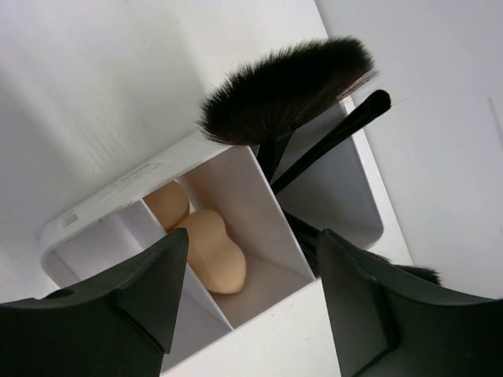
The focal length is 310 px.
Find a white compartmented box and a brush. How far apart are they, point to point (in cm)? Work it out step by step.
White compartmented box: pixel (112, 225), depth ≈ 21.4 cm
Brush: pixel (266, 100), depth ≈ 11.0 cm
Difference in the image plane ≈ 11.8 cm
Depth difference = 21.4 − 11.0 = 10.4 cm
Straight-line distance = √(difference in the image plane² + depth difference²) = √(11.8² + 10.4²) = 15.7 cm
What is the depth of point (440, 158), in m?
0.350
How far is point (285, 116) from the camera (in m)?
0.126
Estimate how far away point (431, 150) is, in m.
0.352
